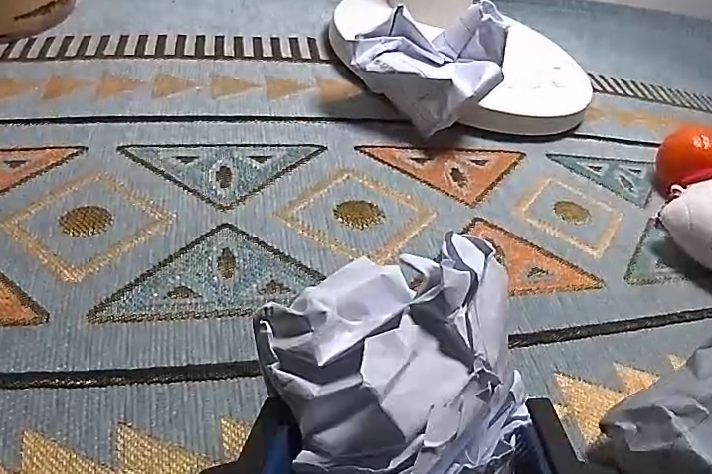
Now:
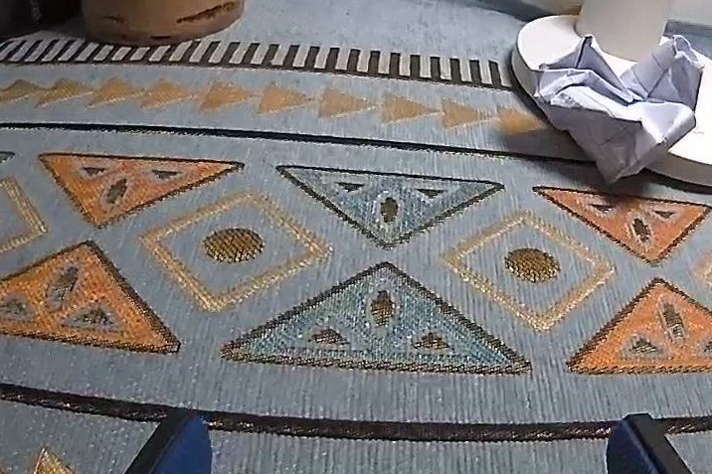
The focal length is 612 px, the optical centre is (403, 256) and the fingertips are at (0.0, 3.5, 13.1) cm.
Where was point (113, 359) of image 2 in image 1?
out of view
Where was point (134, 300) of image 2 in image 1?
[1, 280]
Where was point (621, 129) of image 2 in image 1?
[432, 88]
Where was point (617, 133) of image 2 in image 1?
[430, 92]
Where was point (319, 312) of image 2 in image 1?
[170, 272]
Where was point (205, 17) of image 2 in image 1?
[40, 13]
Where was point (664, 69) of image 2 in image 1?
[472, 31]
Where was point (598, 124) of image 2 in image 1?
[411, 85]
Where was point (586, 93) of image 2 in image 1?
[399, 58]
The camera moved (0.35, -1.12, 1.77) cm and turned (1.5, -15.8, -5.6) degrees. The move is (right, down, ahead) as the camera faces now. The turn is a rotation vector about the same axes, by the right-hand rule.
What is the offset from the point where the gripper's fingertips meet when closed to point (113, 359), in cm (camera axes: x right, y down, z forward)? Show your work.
Match in image 1: out of view, so can't triangulate
Estimated depth ≈ 15.5 cm
Right of the camera ≈ -8.0 cm
Down from the camera ≈ 2.9 cm
From the fingertips = (right, down, depth) - fingertips = (-8.0, 2.9, 15.5) - (0.0, 3.5, 13.1) = (-8.0, -0.6, 2.4) cm
Would the fingertips close on that exact spot? no
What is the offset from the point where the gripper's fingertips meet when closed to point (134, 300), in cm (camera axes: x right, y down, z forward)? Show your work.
Match in image 1: (1, 280)
Lens distortion: too large to triangulate
Estimated depth ≈ 17.0 cm
Right of the camera ≈ -8.0 cm
Down from the camera ≈ 1.3 cm
From the fingertips = (right, down, depth) - fingertips = (-8.0, 1.3, 17.0) - (0.0, 3.5, 13.1) = (-8.0, -2.2, 3.9) cm
Would the fingertips close on that exact spot? no
